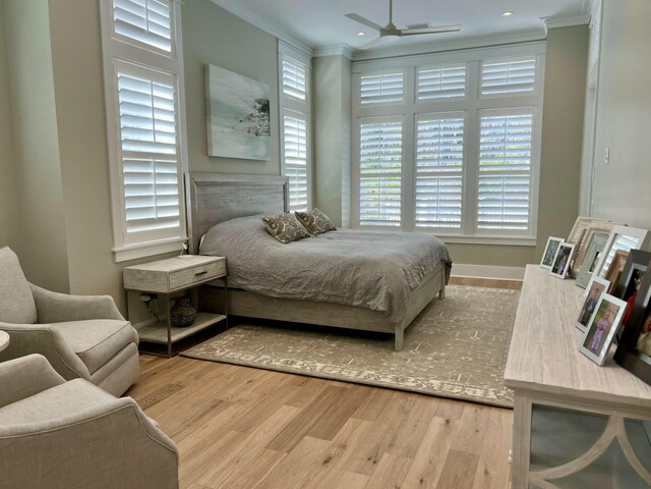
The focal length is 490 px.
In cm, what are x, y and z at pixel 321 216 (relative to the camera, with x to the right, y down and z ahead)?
(-4, -31, 532)

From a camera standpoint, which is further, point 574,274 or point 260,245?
point 260,245

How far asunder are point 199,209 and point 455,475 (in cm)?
317

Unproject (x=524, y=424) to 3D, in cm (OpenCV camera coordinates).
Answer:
(53, 48, 129)

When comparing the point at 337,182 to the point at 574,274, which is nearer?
the point at 574,274

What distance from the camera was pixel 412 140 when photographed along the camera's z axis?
21.6 feet

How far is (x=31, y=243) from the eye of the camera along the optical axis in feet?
11.0

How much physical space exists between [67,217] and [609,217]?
3.44 metres

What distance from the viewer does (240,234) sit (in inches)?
167

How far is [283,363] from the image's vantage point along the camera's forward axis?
337cm

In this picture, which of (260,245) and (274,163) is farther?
(274,163)

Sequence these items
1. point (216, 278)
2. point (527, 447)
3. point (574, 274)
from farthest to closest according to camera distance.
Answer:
point (216, 278) → point (574, 274) → point (527, 447)

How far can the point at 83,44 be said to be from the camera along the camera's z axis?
3297 mm

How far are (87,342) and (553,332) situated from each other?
2205 millimetres

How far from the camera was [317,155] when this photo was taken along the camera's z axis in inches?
265

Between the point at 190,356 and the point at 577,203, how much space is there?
454 centimetres

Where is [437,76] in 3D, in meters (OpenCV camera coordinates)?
(1.48, -2.20, 6.40)

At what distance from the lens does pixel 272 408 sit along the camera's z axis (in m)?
2.71

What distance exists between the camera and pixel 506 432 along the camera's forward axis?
2.42 metres

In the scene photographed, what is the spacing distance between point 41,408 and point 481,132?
5798 mm

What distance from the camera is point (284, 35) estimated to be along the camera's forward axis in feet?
19.0

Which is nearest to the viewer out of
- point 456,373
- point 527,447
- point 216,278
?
point 527,447

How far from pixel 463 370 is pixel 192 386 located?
1739mm
